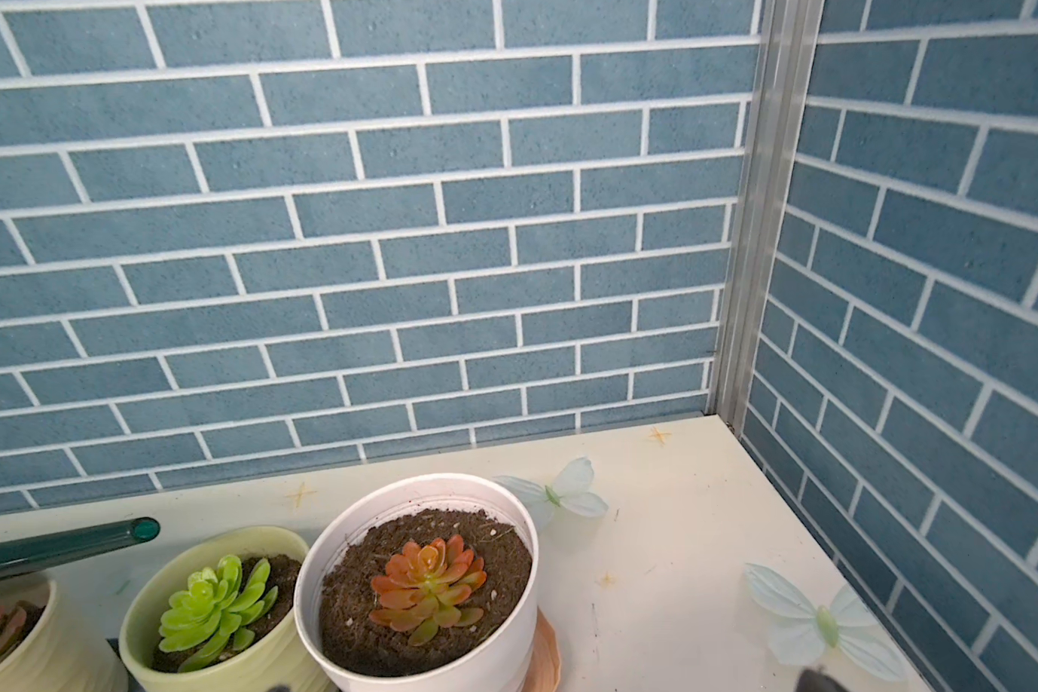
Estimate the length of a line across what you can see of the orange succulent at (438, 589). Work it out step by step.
Real span ≈ 5.7 cm
Edges: (378, 598), (483, 583)
Span in pixels = √((483 − 378)² + (598 − 583)²) = 106 px
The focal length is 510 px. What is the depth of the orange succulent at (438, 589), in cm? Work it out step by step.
Depth = focal length × real span / span in pixels = 510 × 5.7 / 106 = 27.4 cm
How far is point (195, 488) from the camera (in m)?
0.526
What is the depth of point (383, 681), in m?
0.226
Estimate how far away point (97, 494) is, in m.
0.538
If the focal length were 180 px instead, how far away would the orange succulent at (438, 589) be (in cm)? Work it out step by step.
Depth = focal length × real span / span in pixels = 180 × 5.7 / 106 = 9.7 cm
